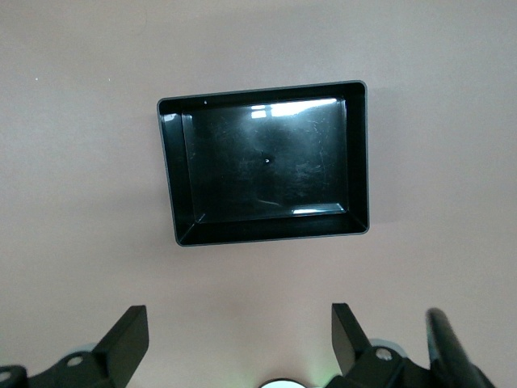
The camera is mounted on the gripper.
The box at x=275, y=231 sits 0.390 meters from the gripper's fingertips.
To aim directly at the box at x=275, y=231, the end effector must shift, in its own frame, down.
